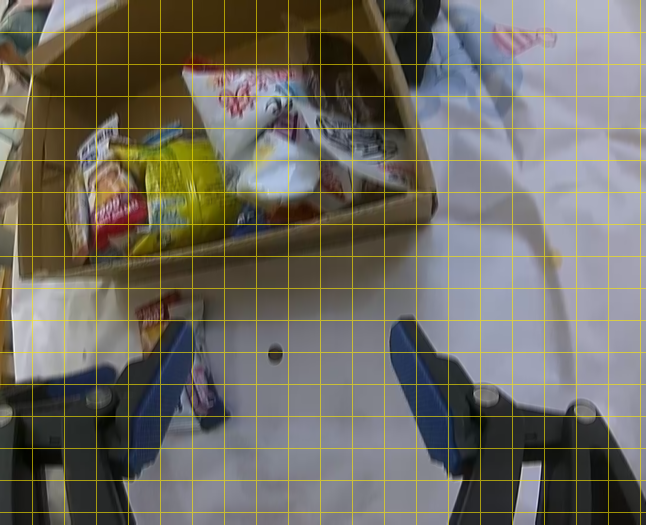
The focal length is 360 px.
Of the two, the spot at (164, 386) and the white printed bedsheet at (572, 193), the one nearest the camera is the spot at (164, 386).
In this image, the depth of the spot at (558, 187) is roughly 17 cm.
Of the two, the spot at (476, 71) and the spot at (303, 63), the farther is the spot at (476, 71).
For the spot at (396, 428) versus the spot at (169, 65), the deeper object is the spot at (169, 65).
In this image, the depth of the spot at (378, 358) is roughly 19 cm.
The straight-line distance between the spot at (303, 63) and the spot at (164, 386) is 17 cm.
